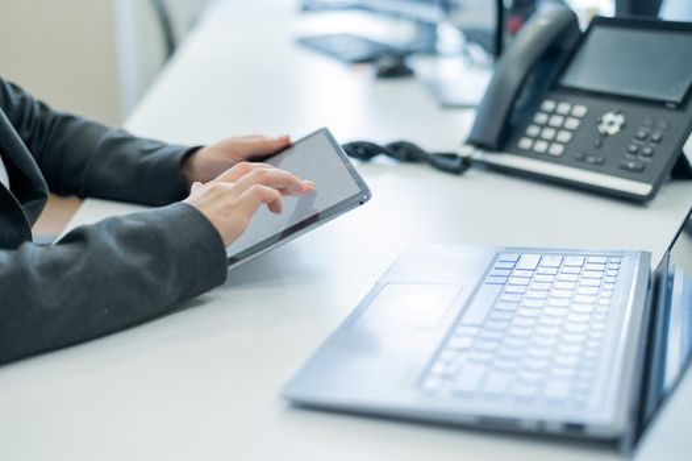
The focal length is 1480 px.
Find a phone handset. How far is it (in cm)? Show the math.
Position in the image: (519, 70)
Opposite edges: (471, 144), (565, 7)
Size in the image = √((565 − 471)² + (144 − 7)²) = 166 px
Actual size ≈ 21.1 cm
Depth = focal length × actual size / size in the image = 1480 × 21.1 / 166 = 188.1 cm
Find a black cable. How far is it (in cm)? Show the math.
Position in the image: (408, 154)
Opposite edges: (344, 145), (470, 165)
Size in the image = √((470 − 344)² + (165 − 145)²) = 128 px
Actual size ≈ 16.4 cm
Depth = focal length × actual size / size in the image = 1480 × 16.4 / 128 = 189.6 cm
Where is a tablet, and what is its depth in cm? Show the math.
Position in the image: (307, 207)
Opposite edges: (229, 265), (345, 154)
Size in the image = √((345 − 229)² + (265 − 154)²) = 161 px
Actual size ≈ 16.2 cm
Depth = focal length × actual size / size in the image = 1480 × 16.2 / 161 = 148.9 cm
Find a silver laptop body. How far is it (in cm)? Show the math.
Position in the image: (492, 343)
Opposite edges: (287, 385), (645, 329)
Size in the image = √((645 − 287)² + (385 − 329)²) = 362 px
Actual size ≈ 30.5 cm
Depth = focal length × actual size / size in the image = 1480 × 30.5 / 362 = 124.7 cm
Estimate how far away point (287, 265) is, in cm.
150.3
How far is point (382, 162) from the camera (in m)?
1.919
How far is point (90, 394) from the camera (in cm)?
124.7
